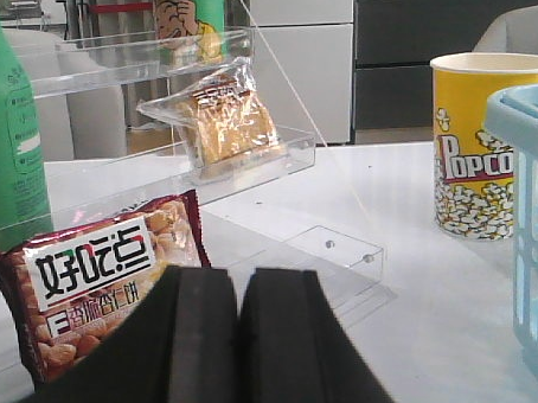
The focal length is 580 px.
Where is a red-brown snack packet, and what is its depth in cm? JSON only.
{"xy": [70, 283], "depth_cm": 34.7}
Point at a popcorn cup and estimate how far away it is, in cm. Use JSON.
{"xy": [473, 161], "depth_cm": 57.2}
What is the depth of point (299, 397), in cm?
7.6
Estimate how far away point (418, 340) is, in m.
0.445
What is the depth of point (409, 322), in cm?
46.7
